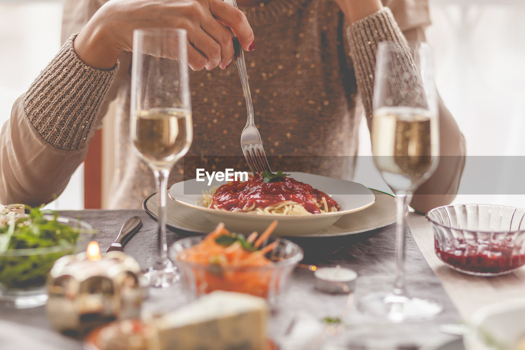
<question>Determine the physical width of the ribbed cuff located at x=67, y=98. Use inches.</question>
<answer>3.6 inches</answer>
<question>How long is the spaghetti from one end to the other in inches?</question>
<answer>6.2 inches</answer>
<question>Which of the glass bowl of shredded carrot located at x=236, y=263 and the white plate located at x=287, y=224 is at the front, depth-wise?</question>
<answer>The glass bowl of shredded carrot</answer>
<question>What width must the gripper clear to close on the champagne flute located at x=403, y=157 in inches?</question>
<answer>2.1 inches</answer>
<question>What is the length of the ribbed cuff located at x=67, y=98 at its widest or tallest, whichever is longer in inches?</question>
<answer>5.7 inches</answer>
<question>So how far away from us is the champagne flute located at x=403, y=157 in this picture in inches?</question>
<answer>23.5 inches</answer>
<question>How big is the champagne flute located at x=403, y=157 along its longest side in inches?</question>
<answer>9.3 inches</answer>
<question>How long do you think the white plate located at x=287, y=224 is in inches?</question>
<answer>8.9 inches</answer>
